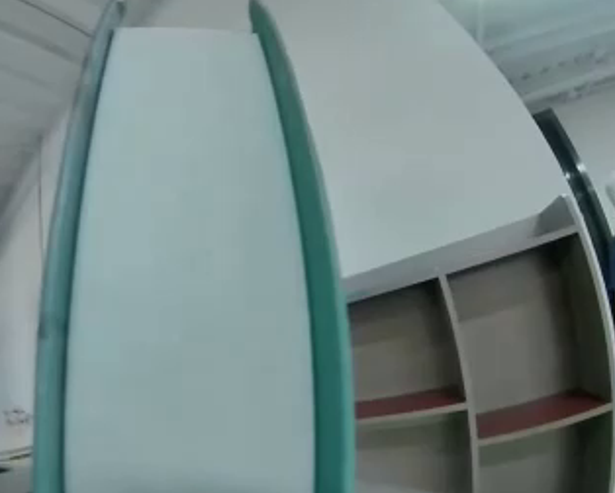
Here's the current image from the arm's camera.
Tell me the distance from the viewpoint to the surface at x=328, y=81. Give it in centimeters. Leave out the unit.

78.4

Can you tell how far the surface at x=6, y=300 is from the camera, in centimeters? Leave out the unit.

133.3

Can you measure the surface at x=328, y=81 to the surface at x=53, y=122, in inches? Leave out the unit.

68.9

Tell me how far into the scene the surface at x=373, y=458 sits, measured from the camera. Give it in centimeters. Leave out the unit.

57.7

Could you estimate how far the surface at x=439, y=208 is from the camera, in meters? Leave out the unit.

0.647

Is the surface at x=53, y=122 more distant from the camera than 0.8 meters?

yes

